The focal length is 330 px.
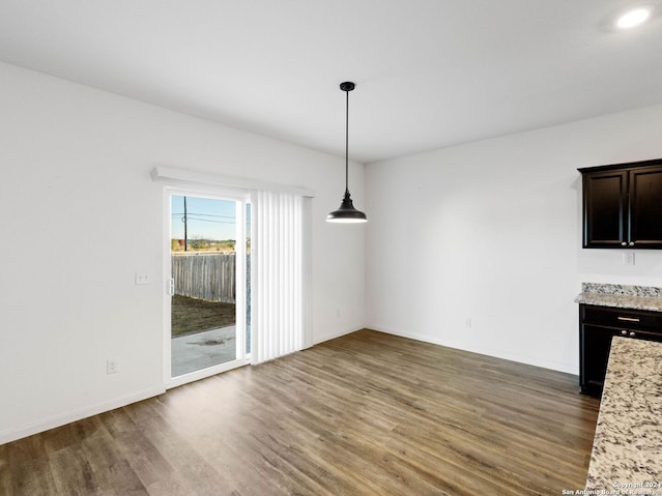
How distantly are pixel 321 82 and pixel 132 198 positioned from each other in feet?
6.92

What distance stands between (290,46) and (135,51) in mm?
1154

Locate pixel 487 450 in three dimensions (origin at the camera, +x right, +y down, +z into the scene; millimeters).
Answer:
(1146, 1487, 2418)

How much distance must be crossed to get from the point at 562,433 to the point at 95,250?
4242mm

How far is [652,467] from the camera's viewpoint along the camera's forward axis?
2.42ft

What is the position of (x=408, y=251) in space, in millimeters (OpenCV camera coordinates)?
(1256, 50, 5334)

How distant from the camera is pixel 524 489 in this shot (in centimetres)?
204

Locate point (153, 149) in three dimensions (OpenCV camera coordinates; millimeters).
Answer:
(-1796, -998, 3343)

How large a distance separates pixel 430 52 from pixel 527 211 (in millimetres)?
2644

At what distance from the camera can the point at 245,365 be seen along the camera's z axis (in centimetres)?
415

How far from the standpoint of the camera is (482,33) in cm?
223

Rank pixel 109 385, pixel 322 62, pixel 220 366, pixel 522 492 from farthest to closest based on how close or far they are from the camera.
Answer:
pixel 220 366 > pixel 109 385 > pixel 322 62 > pixel 522 492

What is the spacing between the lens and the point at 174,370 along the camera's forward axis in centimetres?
367

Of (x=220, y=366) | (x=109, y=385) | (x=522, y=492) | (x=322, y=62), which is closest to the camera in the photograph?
(x=522, y=492)

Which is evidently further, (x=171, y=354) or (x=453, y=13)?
(x=171, y=354)

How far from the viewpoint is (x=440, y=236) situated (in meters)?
4.98

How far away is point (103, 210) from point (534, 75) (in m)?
3.97

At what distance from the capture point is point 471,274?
4.67 m

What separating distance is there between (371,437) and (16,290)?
304cm

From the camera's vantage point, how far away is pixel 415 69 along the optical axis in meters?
2.70

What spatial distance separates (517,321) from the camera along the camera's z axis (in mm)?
4254

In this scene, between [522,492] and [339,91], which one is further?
[339,91]
